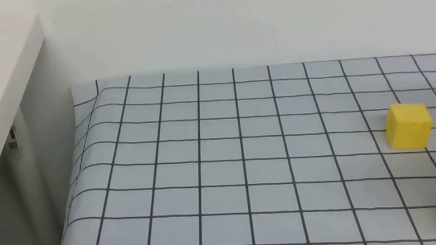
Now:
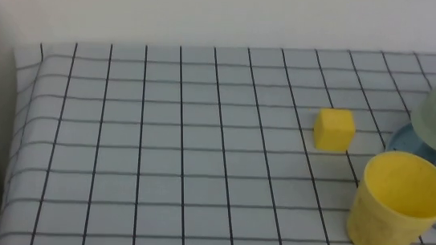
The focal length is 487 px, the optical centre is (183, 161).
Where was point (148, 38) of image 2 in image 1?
[199, 65]
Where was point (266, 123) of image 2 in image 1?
[331, 128]
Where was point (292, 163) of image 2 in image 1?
[367, 164]
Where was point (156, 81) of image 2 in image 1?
[211, 101]
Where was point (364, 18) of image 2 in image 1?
[424, 17]
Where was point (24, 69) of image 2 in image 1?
[81, 105]
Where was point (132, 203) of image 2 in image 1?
[196, 215]
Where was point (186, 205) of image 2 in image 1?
[254, 213]
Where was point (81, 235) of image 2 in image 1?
out of view
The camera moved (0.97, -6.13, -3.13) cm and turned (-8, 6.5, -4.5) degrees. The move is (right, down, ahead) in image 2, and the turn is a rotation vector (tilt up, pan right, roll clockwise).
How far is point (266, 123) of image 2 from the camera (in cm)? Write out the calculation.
Match in image 1: (331, 128)
Lens distortion: small
Corrected for the turn = (331, 128) rotated by (8, -6.5, 4.5) degrees = (279, 70)
Disparity in y = 70 - 123 = -53 px
Pixels from centre = 70 - 161 = -91 px
Depth = (focal length · move down - pixels from centre · move ahead) / disparity = (487 · (-6.13) - (-91) · (-3.13)) / (-53) = (-2985.31 - 284.83) / (-53) = -3270.14 / (-53) = 61.7 cm
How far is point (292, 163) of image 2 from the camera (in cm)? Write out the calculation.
Match in image 1: (367, 164)
Lens distortion: small
Corrected for the turn = (367, 164) rotated by (8, -6.5, 4.5) degrees = (309, 109)
Disparity in y = 109 - 163 = -54 px
Pixels from centre = 109 - 161 = -52 px
Depth = (focal length · move down - pixels from centre · move ahead) / disparity = (487 · (-6.13) - (-52) · (-3.13)) / (-54) = (-2985.31 - 162.76) / (-54) = -3148.07 / (-54) = 58.3 cm
